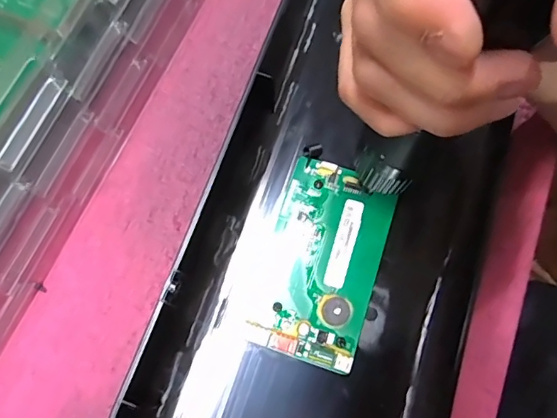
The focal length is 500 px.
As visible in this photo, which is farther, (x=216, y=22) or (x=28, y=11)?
(x=216, y=22)

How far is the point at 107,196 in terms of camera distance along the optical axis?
0.288 metres

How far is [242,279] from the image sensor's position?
26.7cm

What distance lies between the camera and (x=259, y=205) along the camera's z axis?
282mm

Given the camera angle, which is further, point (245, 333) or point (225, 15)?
point (225, 15)

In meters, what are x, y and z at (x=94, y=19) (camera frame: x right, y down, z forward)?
(-0.103, -0.106, 0.281)

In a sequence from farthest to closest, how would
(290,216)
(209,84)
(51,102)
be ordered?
(209,84)
(290,216)
(51,102)

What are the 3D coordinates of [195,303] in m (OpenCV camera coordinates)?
(-0.044, 0.050, 0.266)

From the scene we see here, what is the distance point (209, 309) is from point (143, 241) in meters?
0.054

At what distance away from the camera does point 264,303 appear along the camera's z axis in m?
0.261

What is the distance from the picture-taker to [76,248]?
0.914 ft

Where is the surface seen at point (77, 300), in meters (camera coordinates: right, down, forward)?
(-0.108, 0.049, 0.270)

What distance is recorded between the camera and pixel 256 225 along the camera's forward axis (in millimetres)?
277

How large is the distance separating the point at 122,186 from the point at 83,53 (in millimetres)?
77

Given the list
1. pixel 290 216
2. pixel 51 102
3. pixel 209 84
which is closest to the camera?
pixel 51 102

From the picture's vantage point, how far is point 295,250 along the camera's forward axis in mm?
270

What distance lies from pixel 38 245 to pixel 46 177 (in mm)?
39

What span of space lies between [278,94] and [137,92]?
0.087 m

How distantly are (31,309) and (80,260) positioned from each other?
35 mm

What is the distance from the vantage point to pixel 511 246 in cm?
27.5

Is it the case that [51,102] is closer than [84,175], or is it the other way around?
[51,102]

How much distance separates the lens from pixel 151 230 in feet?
0.923

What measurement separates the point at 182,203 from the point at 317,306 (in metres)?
0.096
